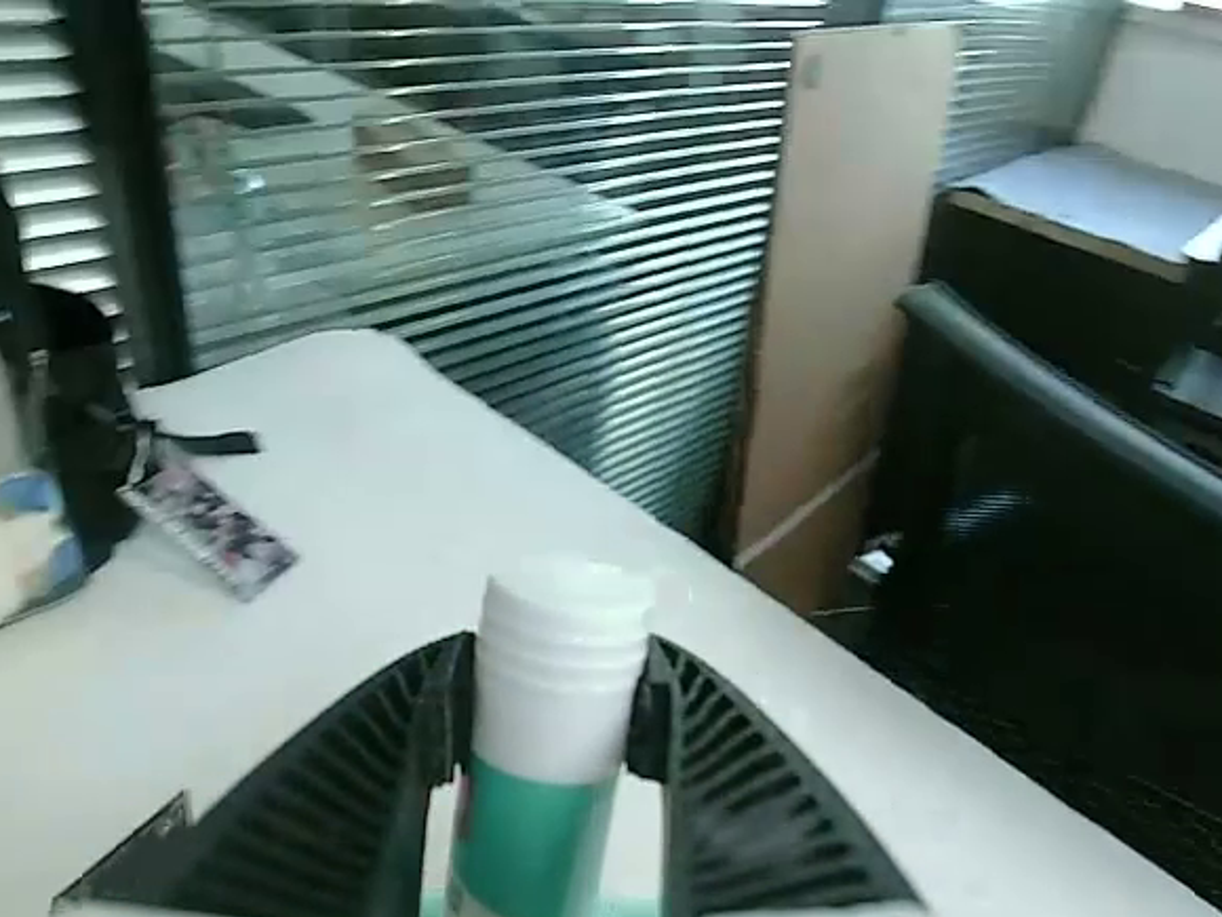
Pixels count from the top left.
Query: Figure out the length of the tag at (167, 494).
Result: 3.9 inches
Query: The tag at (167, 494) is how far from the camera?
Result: 22.2 inches
